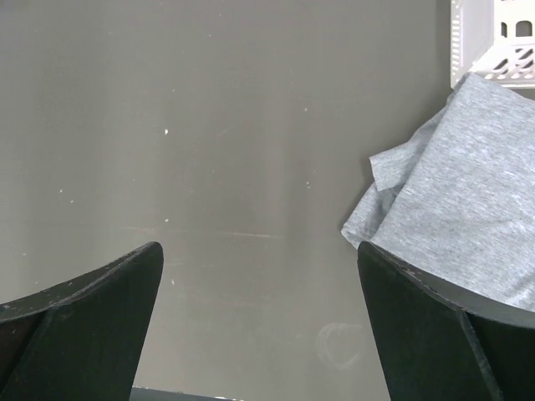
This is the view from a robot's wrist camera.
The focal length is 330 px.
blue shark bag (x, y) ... No blue shark bag in view
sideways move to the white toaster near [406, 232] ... No white toaster in view
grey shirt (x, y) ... [468, 188]
